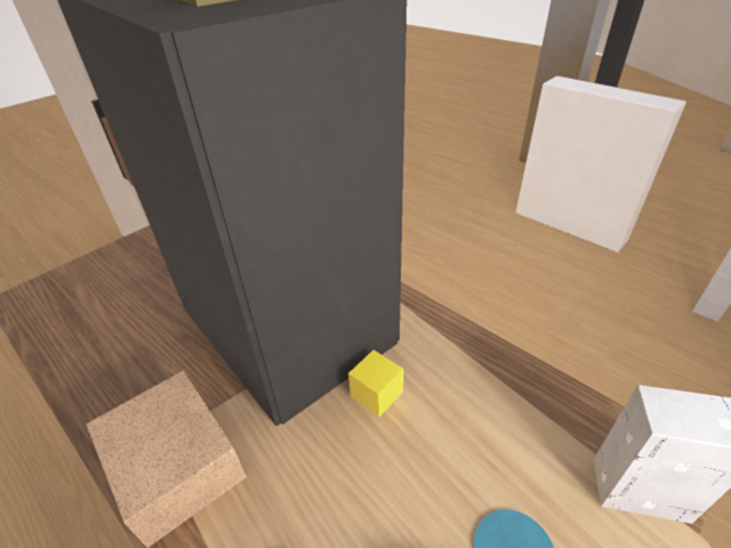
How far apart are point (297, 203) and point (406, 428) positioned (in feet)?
1.156

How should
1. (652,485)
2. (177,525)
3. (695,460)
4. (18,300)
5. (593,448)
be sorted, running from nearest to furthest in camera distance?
1. (695,460)
2. (652,485)
3. (177,525)
4. (593,448)
5. (18,300)

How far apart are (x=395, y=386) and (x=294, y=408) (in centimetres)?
14.6

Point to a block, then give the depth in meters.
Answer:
(376, 383), 0.618 meters

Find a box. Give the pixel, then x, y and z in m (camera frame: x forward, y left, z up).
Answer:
(666, 454), at (0.449, -0.299, -0.180)

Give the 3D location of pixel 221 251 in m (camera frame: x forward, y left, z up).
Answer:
(0.443, 0.142, 0.022)

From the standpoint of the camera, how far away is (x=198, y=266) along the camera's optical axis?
21.98 inches

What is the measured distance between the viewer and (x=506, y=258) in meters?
1.935

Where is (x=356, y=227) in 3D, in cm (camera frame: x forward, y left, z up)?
(53.8, 1.0, 5.5)

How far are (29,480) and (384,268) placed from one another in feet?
4.258

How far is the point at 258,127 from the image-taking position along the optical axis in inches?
15.38

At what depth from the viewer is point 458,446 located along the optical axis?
601mm

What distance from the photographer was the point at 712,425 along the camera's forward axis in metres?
0.439

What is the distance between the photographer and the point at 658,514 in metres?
0.522

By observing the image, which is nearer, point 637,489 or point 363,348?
point 637,489

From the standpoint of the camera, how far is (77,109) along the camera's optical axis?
5.409 feet

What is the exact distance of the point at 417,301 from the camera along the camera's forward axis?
81.7cm

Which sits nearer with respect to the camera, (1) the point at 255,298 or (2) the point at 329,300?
(1) the point at 255,298

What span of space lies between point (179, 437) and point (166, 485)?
58 mm
